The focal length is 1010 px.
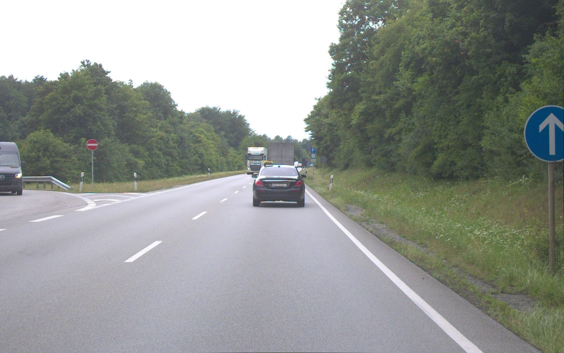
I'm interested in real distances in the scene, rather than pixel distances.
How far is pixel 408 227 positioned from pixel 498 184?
30.0 ft

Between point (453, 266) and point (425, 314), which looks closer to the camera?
point (425, 314)

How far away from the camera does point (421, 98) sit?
51.1 meters

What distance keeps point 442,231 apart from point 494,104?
13275 millimetres

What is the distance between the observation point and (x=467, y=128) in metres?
36.8

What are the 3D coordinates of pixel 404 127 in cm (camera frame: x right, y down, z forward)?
(629, -228, 5098)

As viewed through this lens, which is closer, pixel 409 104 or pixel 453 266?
pixel 453 266

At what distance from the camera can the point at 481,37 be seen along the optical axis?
32918 mm

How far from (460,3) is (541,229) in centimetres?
2125

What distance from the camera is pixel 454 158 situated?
38151 mm

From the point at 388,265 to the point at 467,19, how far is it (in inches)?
1012

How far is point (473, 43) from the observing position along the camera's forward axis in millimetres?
33262

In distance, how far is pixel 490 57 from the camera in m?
33.9

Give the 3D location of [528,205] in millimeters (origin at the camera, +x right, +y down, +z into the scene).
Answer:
(6123, 791, 24868)

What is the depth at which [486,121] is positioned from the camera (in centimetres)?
3355

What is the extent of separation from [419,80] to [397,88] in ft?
32.0

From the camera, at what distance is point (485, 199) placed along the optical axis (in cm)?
2979

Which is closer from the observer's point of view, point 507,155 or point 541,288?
point 541,288

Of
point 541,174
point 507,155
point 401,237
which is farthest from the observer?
point 507,155

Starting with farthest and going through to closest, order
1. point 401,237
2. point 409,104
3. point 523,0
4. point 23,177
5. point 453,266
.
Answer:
point 409,104 → point 23,177 → point 523,0 → point 401,237 → point 453,266

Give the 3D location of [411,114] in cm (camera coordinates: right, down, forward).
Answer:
(613, -271, 4685)

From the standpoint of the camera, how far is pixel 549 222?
68.6 feet

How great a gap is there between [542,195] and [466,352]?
17985 millimetres
